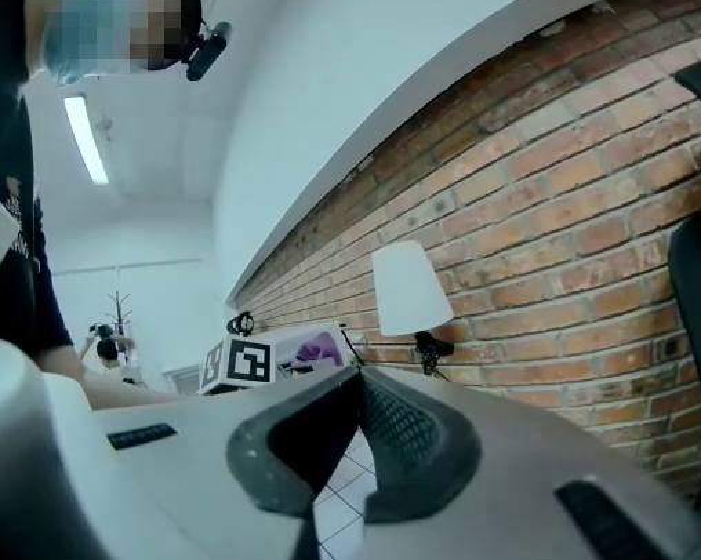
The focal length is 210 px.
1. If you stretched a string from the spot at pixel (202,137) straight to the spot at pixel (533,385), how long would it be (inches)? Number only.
118.8
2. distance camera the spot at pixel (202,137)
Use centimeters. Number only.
170.7
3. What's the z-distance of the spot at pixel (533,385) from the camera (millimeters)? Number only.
328
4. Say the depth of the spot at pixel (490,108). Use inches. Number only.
12.0
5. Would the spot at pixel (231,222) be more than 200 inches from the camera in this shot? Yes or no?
No.
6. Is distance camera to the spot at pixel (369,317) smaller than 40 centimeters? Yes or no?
No.
